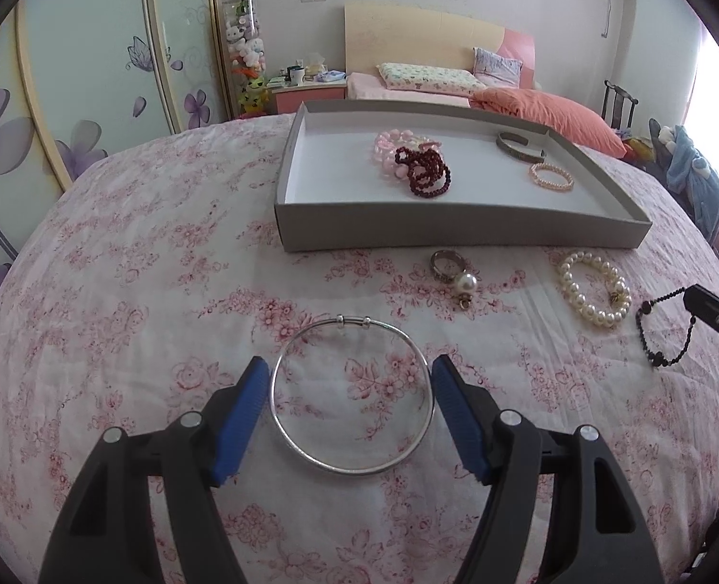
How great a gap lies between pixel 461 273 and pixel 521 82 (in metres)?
2.460

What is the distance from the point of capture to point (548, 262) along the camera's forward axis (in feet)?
0.564

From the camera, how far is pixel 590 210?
0.220 metres

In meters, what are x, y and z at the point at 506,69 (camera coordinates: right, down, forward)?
(1.083, -1.598, 1.455)

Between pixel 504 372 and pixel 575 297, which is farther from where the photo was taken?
pixel 575 297

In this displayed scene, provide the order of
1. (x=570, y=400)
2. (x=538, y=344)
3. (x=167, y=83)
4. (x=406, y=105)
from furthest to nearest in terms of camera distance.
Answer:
(x=167, y=83) > (x=406, y=105) > (x=538, y=344) > (x=570, y=400)

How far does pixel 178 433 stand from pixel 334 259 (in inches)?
4.90

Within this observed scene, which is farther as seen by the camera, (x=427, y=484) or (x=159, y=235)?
(x=159, y=235)

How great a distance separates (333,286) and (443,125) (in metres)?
0.257

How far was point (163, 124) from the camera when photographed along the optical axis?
0.982m

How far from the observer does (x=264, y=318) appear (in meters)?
0.141

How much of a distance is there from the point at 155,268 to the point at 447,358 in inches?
7.21

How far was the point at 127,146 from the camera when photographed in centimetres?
75.9

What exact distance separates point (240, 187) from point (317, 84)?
1.733 metres

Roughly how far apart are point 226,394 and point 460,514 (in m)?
0.100

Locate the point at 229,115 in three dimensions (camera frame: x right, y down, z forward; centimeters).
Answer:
(-96.4, -131.9, 173.9)

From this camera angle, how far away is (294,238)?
159mm

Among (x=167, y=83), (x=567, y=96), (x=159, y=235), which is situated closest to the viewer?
(x=159, y=235)

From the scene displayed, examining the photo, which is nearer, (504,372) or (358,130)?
(504,372)

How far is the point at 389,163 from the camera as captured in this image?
0.217 metres

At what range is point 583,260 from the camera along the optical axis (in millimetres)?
173

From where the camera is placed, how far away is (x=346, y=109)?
0.275 metres

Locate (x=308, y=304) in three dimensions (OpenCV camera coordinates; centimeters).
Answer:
(-2.6, 0.6, 14.7)
